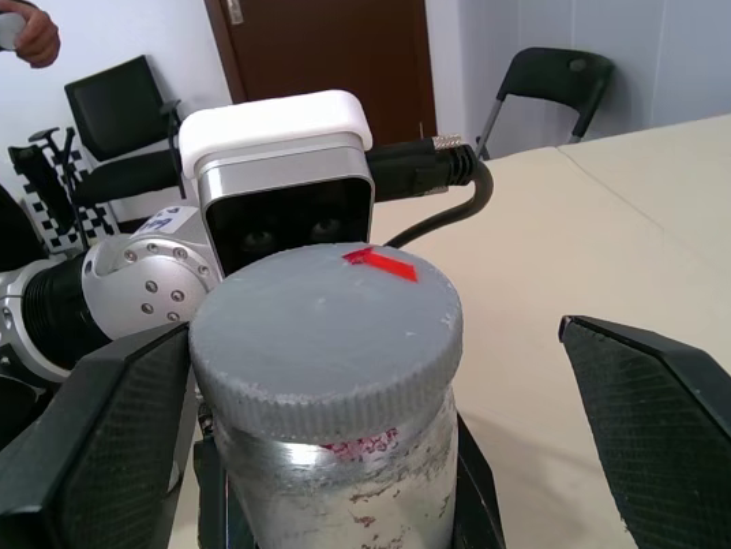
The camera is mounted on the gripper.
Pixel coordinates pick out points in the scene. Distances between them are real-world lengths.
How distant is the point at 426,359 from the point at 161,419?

3.8cm.

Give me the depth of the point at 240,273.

10.5cm.

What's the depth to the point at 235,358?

7.8cm.

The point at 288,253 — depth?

11.1cm.

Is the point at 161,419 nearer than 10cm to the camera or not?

Yes.

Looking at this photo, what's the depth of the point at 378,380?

6.9cm.

